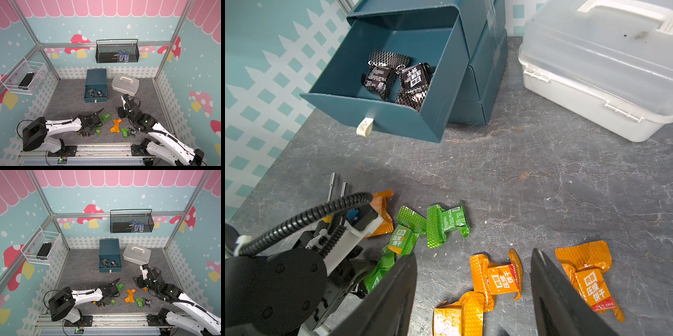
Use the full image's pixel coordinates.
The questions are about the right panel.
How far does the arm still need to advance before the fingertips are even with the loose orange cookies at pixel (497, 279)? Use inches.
4.4
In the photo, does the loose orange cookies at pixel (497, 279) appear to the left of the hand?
no
